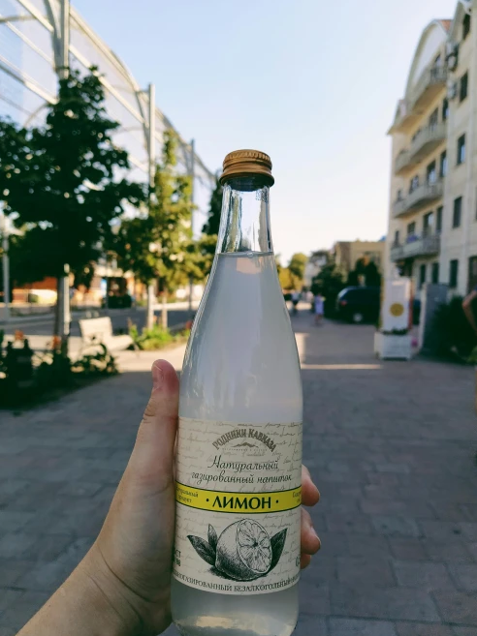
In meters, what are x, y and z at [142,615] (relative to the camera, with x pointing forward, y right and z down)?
(1.67, -0.31, 0.95)

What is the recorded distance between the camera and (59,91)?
29.7 feet

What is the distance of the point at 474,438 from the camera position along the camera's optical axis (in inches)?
257

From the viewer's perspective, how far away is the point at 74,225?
29.1ft

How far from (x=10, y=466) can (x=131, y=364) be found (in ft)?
23.4

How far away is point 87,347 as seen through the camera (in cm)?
1111

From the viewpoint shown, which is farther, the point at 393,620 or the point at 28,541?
the point at 28,541

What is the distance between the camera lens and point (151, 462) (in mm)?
1618

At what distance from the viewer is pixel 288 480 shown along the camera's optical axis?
57.2 inches

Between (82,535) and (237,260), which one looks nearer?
(237,260)

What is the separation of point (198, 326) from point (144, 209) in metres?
13.7

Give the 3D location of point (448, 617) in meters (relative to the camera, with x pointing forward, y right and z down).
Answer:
(2.90, 1.16, 1.66)

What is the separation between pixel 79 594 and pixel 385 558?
263 cm

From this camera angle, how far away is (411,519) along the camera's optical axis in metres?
4.20

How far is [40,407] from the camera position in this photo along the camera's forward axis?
7.95 m

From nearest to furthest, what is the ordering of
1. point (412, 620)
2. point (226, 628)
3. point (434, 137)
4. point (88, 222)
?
point (226, 628), point (412, 620), point (88, 222), point (434, 137)

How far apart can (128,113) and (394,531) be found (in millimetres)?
18030

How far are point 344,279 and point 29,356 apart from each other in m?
30.8

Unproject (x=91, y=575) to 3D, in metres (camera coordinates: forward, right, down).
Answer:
(1.59, -0.45, 0.79)

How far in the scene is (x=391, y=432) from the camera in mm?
6806

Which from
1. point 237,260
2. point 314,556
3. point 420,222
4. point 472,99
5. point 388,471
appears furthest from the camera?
point 420,222

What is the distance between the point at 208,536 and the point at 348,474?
4.07 m
